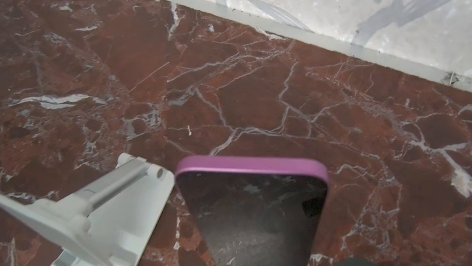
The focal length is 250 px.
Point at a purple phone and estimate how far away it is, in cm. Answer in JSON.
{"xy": [253, 200], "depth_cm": 12.1}
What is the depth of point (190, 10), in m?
0.349
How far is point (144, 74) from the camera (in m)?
0.313
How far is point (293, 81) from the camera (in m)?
0.294
